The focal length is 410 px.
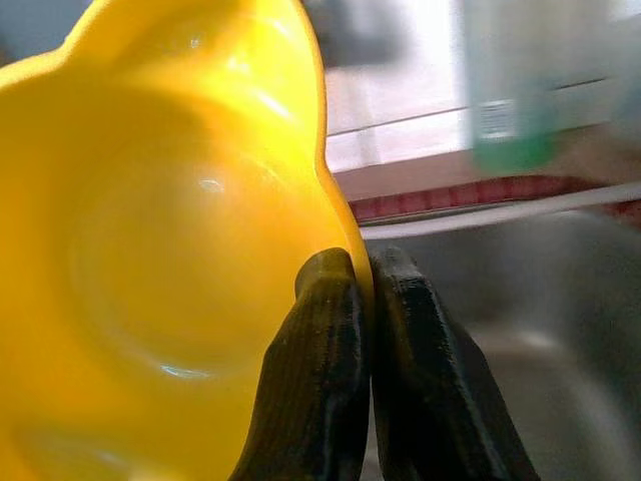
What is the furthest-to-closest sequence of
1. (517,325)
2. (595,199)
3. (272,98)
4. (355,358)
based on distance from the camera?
1. (517,325)
2. (595,199)
3. (272,98)
4. (355,358)

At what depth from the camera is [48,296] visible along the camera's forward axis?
135 mm

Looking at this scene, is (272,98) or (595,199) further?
(595,199)

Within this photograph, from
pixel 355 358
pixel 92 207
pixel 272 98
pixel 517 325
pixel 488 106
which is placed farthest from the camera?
pixel 517 325

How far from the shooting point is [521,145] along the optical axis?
0.287 meters

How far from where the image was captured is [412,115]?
35.0 centimetres

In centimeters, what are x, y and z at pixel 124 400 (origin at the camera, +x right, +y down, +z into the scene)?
(-6.6, 5.6, 13.7)

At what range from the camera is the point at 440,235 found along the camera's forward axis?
296 millimetres

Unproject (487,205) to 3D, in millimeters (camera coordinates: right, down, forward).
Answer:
(121, -21, 283)

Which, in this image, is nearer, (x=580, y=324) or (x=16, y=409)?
(x=16, y=409)

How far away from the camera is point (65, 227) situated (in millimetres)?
134

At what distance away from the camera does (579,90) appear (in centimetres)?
31.4

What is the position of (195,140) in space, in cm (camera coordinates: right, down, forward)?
(-3.9, -3.0, 12.8)

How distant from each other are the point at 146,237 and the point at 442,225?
0.211 metres

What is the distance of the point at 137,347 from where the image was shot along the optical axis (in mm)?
139

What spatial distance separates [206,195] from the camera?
131 millimetres

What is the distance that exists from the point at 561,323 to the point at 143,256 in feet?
1.002

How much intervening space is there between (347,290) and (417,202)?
25.0cm

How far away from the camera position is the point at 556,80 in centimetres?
26.4

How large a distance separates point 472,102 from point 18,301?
0.300 metres

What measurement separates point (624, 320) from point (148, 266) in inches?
11.19

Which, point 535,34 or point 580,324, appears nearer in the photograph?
point 535,34
